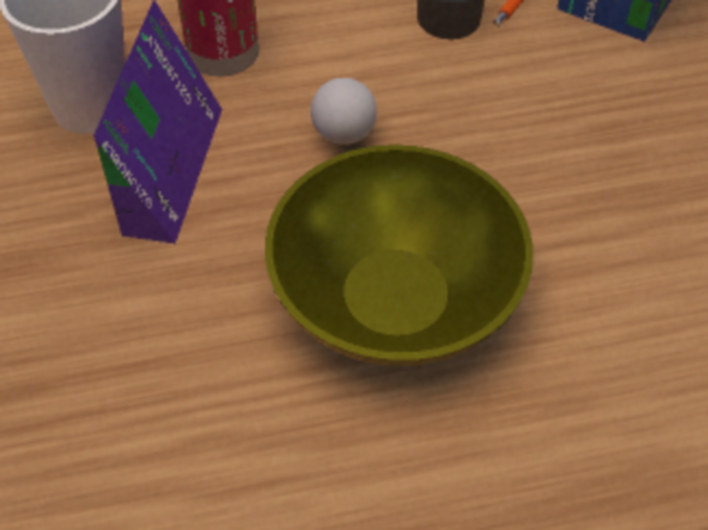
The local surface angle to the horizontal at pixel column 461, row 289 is 35 degrees.
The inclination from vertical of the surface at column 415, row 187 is 39 degrees.
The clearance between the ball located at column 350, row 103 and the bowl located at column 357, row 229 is 3.8 centimeters.
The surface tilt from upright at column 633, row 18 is 0 degrees.
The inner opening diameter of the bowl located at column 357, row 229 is 13.0 centimeters.
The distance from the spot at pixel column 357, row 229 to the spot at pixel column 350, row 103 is 7.8 centimeters.
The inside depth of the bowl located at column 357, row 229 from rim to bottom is 4.3 centimeters.
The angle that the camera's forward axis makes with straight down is 36 degrees.
